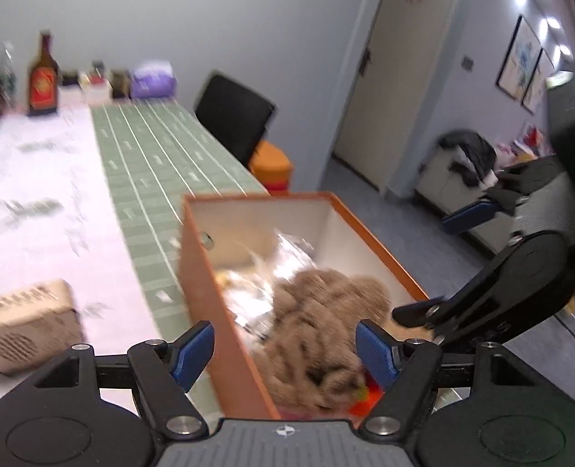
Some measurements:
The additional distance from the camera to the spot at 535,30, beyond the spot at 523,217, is 80.9 inches.
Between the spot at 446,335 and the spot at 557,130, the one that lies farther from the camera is the spot at 446,335.
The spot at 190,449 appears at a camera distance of 2.0 inches.
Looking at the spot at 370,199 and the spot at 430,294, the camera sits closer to the spot at 430,294.
